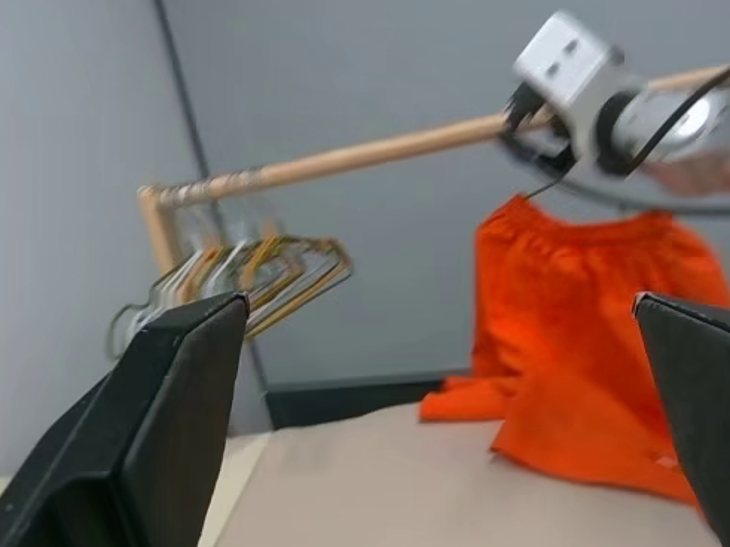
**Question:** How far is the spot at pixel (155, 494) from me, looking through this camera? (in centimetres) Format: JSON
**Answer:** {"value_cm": 6.8}

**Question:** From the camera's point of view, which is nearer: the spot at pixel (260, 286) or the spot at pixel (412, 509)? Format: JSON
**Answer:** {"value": "spot at pixel (412, 509)"}

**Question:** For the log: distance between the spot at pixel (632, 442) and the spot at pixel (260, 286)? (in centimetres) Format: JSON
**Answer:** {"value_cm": 43.7}

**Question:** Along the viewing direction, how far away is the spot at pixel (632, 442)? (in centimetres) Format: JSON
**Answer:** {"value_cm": 50.9}

